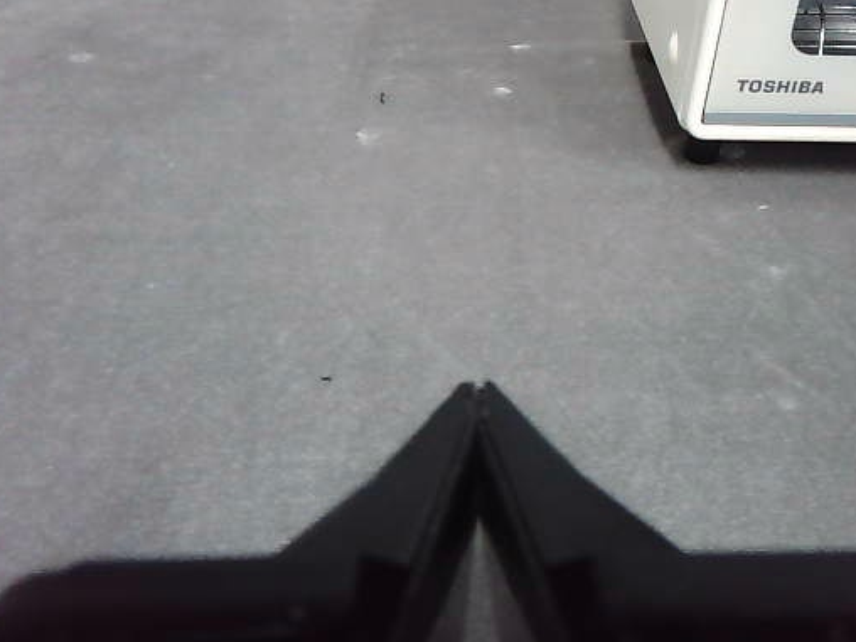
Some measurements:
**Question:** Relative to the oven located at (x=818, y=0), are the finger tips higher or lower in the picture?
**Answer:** Lower.

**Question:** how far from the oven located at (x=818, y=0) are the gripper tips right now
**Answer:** 30.6 centimetres.

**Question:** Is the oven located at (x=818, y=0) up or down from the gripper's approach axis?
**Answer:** Up.

